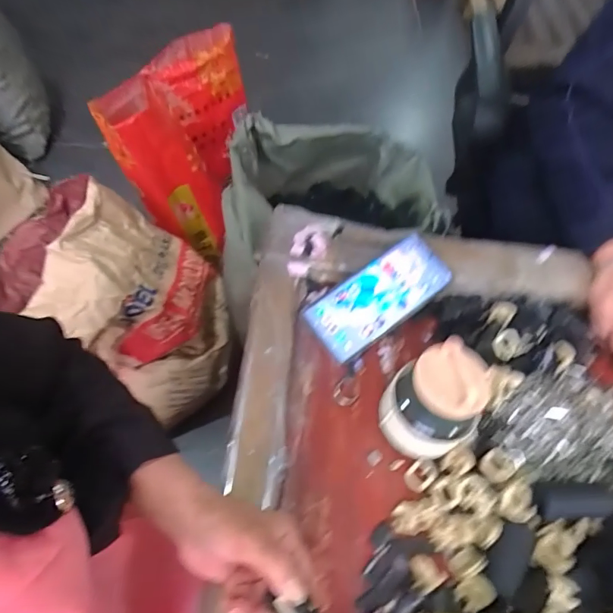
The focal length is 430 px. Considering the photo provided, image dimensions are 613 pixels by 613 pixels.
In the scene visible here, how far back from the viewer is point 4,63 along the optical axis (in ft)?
4.73

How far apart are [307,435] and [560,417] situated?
9.70 inches

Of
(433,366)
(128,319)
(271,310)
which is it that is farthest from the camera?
(128,319)

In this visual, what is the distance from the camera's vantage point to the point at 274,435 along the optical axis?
0.40 meters

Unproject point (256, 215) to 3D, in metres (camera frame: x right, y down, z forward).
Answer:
(-0.087, -0.158, 0.747)

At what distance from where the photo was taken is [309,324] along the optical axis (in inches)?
18.53

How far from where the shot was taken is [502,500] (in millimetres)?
370

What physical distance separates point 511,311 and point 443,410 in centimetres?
19.9

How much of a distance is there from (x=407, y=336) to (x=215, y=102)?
30.23 inches

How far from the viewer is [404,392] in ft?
1.31

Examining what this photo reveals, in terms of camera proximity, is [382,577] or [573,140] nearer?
[382,577]

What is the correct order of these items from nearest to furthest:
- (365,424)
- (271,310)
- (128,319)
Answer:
(365,424)
(271,310)
(128,319)

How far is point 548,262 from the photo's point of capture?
0.51 metres

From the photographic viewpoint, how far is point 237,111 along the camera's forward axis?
3.186ft

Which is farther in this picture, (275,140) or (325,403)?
(275,140)

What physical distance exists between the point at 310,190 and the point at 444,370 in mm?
738

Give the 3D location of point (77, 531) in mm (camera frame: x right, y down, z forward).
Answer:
(-131, 129, 245)

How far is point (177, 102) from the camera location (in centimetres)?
90.6

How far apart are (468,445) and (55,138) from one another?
1.91m

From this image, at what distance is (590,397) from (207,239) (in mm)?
830

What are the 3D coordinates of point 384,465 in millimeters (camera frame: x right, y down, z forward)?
(73, 149, 403)

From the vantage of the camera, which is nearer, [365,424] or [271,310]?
[365,424]

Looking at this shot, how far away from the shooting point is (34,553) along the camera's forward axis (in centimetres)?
20.6
